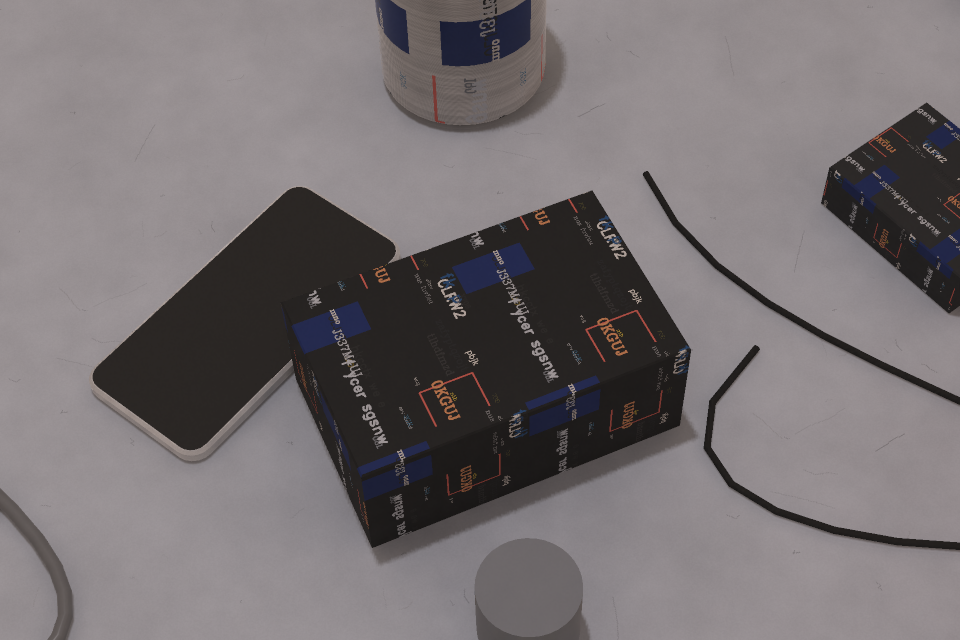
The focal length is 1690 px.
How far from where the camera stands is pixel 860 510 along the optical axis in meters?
0.756

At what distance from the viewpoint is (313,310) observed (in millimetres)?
745

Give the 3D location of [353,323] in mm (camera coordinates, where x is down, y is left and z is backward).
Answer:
(2, 56, -741)

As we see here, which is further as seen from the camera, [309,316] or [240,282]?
[240,282]

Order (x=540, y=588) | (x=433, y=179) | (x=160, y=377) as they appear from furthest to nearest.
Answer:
(x=433, y=179) → (x=160, y=377) → (x=540, y=588)

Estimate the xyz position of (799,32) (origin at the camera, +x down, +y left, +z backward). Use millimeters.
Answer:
(-158, -176, -926)

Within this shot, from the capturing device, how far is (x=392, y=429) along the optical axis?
71.0 cm

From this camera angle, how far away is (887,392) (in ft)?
2.598

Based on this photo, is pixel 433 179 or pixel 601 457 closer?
pixel 601 457

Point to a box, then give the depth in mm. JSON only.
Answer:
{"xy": [486, 365], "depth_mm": 727}

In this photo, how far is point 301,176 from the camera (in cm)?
87.4

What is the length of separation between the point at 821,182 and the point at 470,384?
0.250m

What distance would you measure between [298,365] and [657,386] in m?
0.164

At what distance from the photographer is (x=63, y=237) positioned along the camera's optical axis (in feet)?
2.802

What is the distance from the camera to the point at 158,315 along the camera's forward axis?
32.09 inches

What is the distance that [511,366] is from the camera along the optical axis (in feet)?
2.384

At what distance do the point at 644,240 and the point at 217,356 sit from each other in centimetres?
22.0

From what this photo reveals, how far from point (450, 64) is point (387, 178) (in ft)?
0.227
